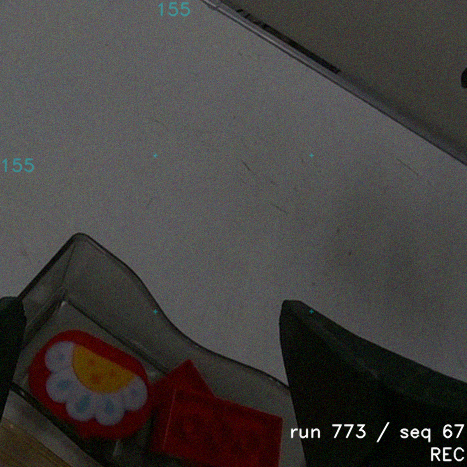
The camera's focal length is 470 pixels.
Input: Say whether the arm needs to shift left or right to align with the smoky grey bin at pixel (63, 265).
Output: Left
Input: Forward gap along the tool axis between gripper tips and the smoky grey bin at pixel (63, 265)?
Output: 0.061 m
